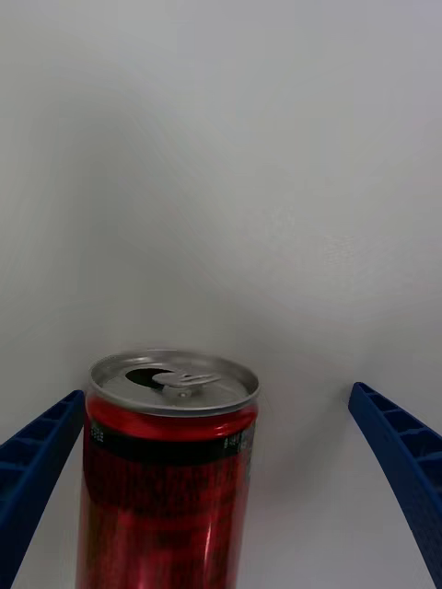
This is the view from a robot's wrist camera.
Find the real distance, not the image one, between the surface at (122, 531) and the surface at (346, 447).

approximately 9.1 centimeters

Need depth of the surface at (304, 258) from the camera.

approximately 13.4 centimeters

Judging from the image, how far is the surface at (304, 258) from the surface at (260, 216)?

approximately 2.2 centimeters

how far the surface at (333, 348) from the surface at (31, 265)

approximately 11.8 centimeters

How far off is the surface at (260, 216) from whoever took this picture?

approximately 13.2 centimeters

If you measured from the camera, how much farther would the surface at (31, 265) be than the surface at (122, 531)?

approximately 4.3 centimeters

